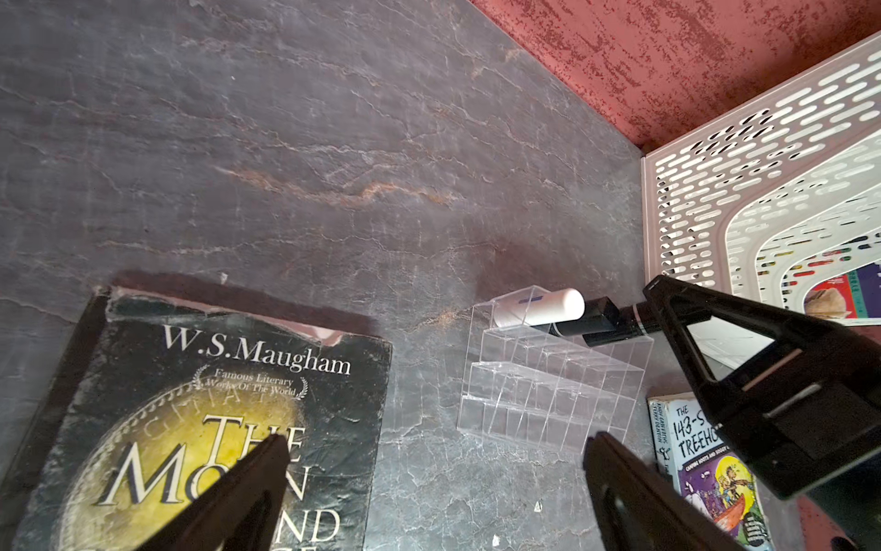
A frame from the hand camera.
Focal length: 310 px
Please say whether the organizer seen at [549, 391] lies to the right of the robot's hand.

Yes

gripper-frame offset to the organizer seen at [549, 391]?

10.6 cm right, 13.7 cm down, 15.1 cm forward

